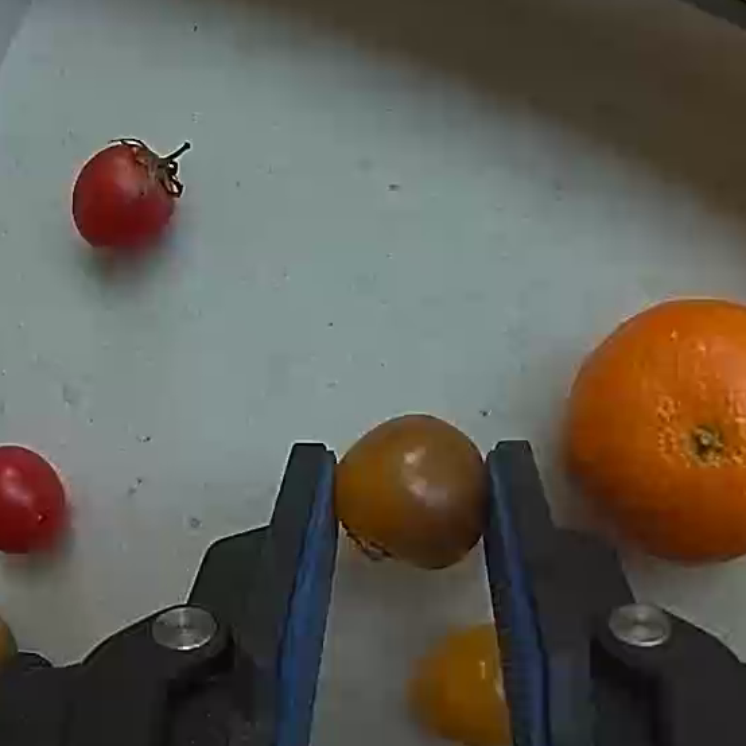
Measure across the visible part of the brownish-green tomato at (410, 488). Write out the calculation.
Actual size ≈ 2.1 cm
Edge pixels: (403, 562), (418, 414)
Size in pixels = √((418 − 403)² + (562 − 414)²) = 149 px
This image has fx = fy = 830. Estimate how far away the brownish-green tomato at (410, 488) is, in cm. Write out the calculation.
Distance = focal length × actual size / size in pixels = 830 × 2.1 / 149 = 11.7 cm
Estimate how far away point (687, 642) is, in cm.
7.5
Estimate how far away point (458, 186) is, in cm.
14.3
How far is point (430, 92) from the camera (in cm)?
14.6
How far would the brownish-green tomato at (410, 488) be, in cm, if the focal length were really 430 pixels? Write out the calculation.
Distance = focal length × actual size / size in pixels = 430 × 2.1 / 149 = 6.1 cm
